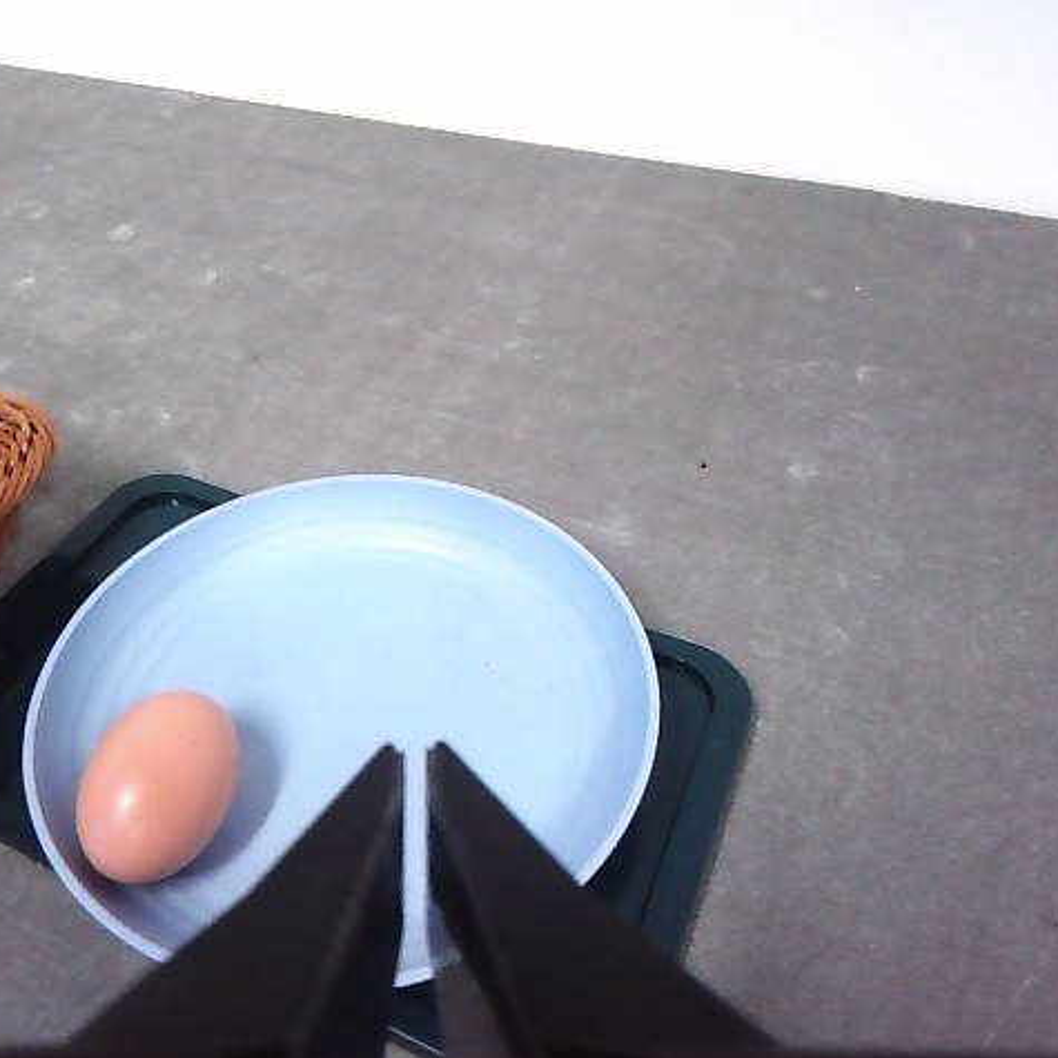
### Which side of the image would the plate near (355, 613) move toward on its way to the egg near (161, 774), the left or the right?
left

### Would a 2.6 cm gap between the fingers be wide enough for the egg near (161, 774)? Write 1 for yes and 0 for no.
0

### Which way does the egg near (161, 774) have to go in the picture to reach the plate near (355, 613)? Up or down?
up

